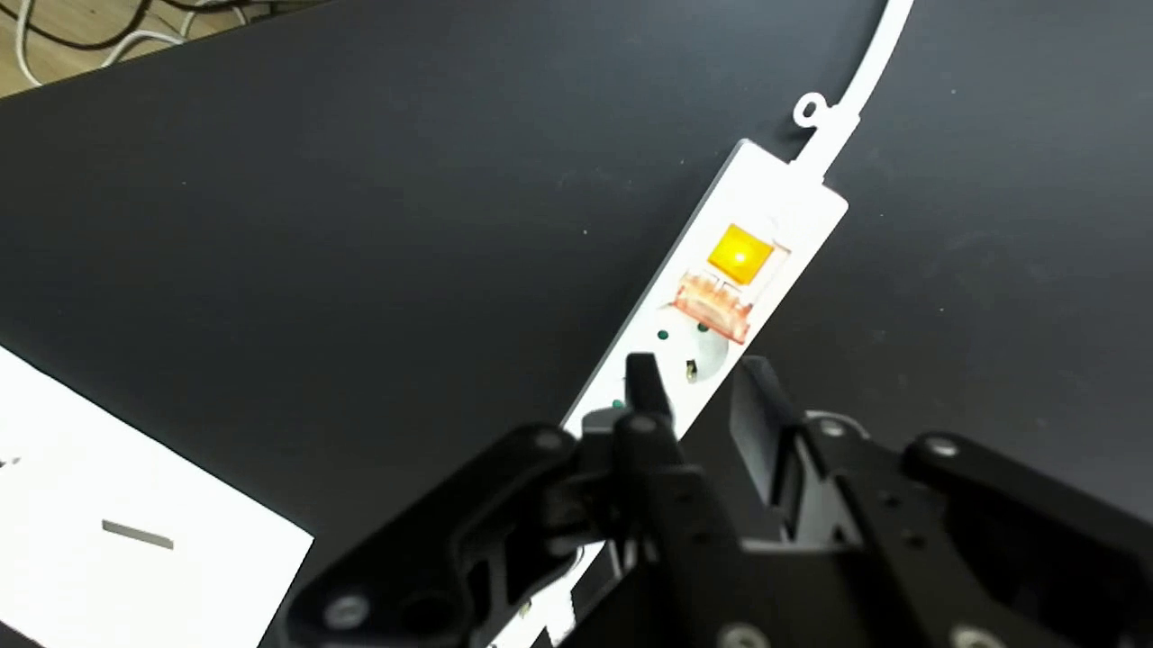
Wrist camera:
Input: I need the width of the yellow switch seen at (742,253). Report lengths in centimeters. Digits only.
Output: 2.1
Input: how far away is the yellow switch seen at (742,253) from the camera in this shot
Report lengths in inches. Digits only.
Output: 11.0
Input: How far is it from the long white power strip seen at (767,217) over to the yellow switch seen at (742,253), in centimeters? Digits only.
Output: 1.8
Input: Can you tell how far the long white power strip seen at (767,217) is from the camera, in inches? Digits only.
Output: 10.8
